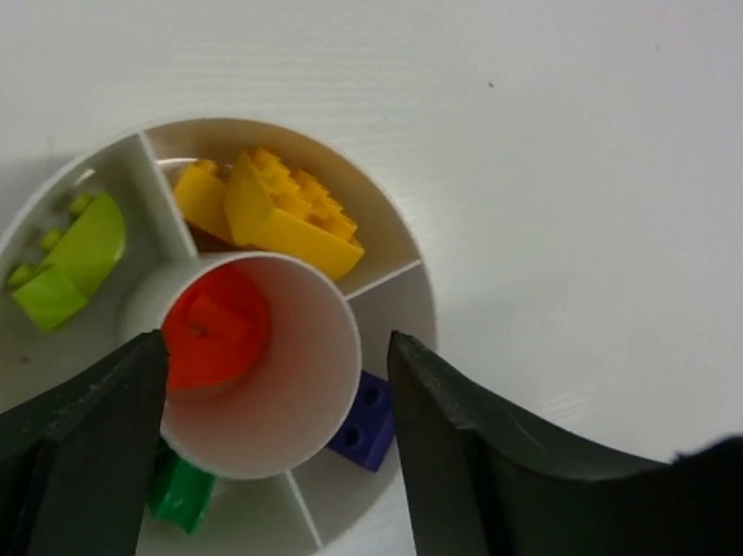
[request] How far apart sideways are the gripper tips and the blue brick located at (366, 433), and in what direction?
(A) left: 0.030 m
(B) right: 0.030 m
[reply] B
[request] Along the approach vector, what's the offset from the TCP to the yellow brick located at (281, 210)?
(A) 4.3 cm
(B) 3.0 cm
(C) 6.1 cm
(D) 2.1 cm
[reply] A
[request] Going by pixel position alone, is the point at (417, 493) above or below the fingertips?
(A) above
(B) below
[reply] B
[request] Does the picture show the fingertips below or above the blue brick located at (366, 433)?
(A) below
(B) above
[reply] B
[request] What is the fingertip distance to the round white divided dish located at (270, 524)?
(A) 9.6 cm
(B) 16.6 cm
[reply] A
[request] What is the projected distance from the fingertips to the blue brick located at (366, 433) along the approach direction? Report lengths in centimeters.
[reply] 1.2 cm
